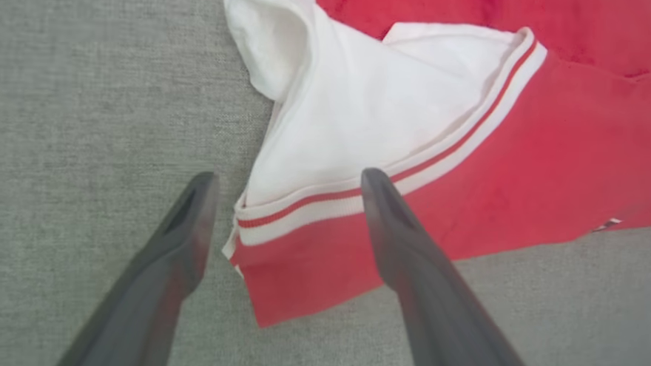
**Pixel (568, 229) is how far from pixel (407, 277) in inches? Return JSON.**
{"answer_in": 6.9}

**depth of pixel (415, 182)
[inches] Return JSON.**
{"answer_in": 6.1}

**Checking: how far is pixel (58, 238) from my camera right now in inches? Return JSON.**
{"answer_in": 5.1}

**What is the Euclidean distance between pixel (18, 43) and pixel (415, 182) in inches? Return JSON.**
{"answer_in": 6.5}

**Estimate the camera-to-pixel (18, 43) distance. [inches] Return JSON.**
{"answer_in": 5.0}

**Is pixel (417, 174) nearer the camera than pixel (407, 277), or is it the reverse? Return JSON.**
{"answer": "pixel (407, 277)"}

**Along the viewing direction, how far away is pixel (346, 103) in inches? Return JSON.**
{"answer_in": 5.5}

